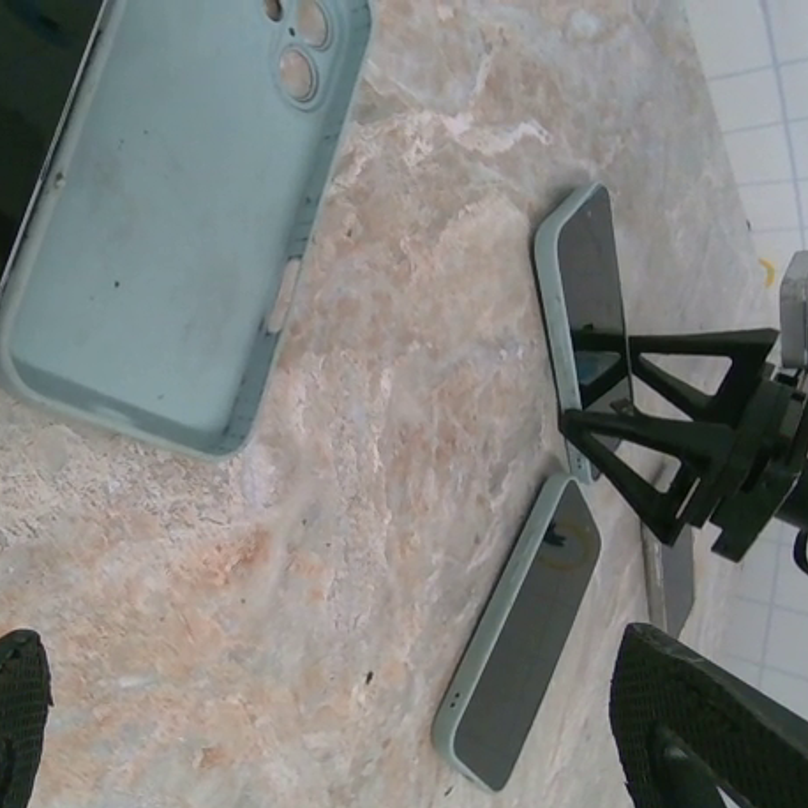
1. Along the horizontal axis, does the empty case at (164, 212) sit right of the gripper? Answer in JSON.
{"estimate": false}
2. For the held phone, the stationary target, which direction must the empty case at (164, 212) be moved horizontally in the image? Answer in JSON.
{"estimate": "right"}
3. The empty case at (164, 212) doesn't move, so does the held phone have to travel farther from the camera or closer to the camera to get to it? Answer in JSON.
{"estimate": "closer"}
